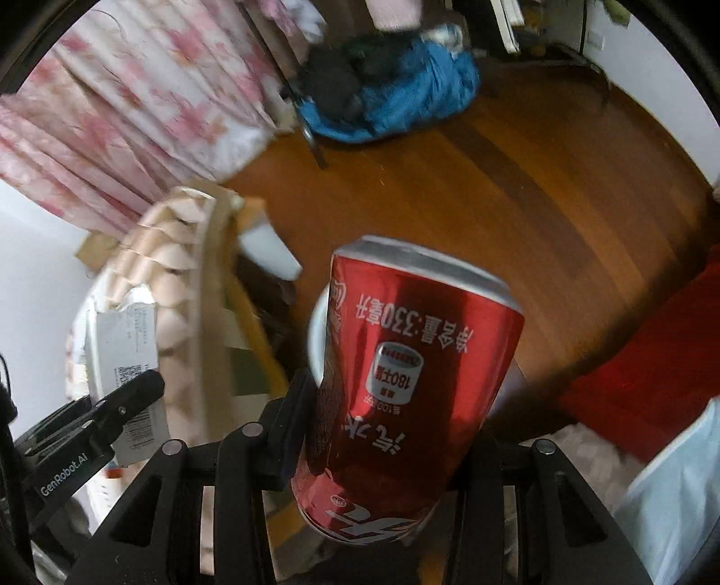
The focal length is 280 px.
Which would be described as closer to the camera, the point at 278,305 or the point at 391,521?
the point at 391,521

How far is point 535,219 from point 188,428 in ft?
2.707

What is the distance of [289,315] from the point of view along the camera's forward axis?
0.738 meters

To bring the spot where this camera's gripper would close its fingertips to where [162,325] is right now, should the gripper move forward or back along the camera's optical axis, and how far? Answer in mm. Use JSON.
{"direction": "forward", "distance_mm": 149}

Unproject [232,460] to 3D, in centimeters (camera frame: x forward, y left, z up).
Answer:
(6.2, 3.4, -4.2)

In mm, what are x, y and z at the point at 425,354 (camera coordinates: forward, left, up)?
(61, -15, -11)

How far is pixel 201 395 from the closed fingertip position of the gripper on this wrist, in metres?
0.221

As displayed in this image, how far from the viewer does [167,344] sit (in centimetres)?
26.8

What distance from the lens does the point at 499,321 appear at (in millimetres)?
61

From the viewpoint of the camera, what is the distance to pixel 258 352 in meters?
0.412

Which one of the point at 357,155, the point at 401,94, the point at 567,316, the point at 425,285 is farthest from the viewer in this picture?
the point at 357,155

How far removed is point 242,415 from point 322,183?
29.57 inches

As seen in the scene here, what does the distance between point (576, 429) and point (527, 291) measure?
14.84 inches

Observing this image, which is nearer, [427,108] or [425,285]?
[425,285]

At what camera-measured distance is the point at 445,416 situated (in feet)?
0.208

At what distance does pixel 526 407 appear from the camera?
50.5 centimetres

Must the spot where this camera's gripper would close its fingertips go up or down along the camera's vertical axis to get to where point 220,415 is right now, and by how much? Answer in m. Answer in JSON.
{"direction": "down", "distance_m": 0.080}

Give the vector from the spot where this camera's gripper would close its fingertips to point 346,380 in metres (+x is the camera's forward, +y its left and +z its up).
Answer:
(-0.059, 0.004, 0.018)

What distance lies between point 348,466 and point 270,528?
269 millimetres

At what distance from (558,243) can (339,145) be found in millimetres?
767

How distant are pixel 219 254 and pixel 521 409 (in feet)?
2.233

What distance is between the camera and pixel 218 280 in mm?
389

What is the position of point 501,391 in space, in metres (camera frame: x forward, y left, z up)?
(0.534, -0.315, -0.187)

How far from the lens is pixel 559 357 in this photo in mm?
507

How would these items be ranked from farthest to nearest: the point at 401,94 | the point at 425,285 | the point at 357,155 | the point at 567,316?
the point at 357,155 > the point at 401,94 > the point at 567,316 > the point at 425,285

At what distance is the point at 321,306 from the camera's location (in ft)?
1.332

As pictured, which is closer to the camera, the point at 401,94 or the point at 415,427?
the point at 415,427
